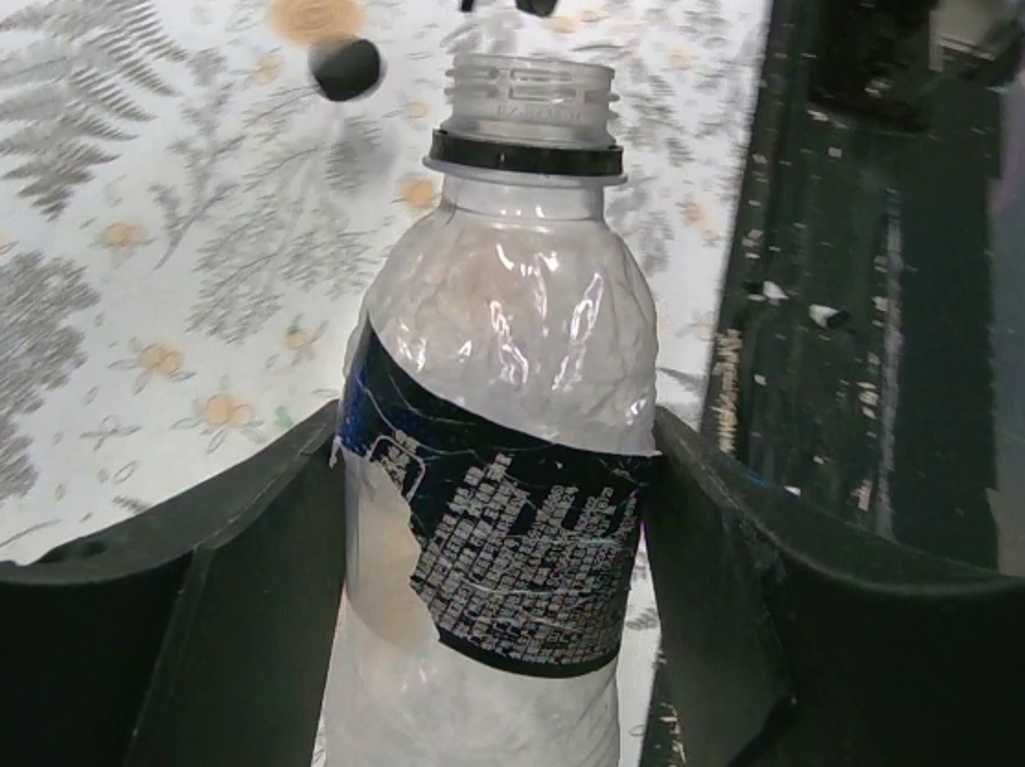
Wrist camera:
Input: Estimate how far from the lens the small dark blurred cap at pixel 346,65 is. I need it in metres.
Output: 0.350 metres
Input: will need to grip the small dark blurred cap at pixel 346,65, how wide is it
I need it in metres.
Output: 0.036 metres
